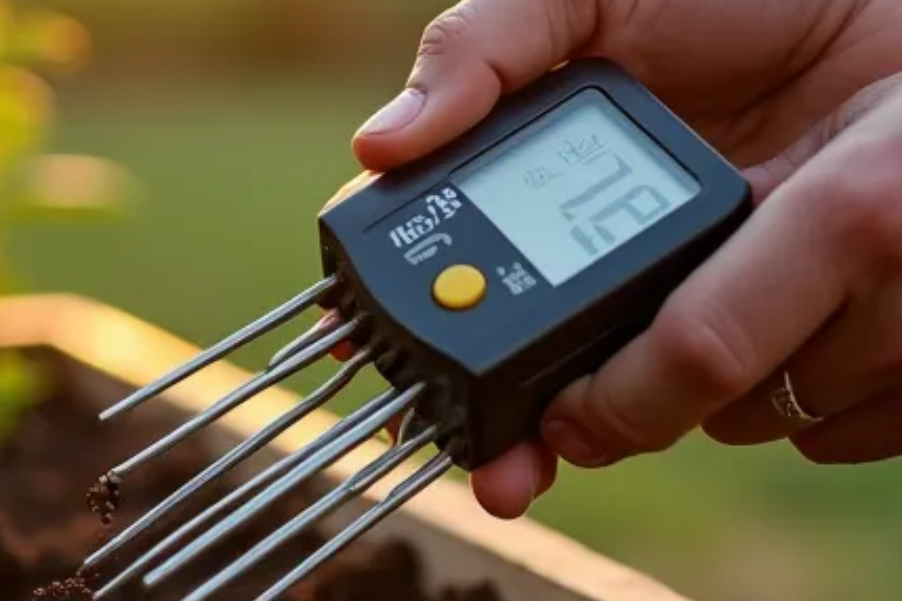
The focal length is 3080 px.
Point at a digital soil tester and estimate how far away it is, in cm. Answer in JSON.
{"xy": [455, 312], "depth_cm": 63.3}
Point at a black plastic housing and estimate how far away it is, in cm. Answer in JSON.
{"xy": [533, 322], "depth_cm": 63.1}
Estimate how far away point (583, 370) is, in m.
0.642
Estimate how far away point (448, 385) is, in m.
0.630
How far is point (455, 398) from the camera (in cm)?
63.2
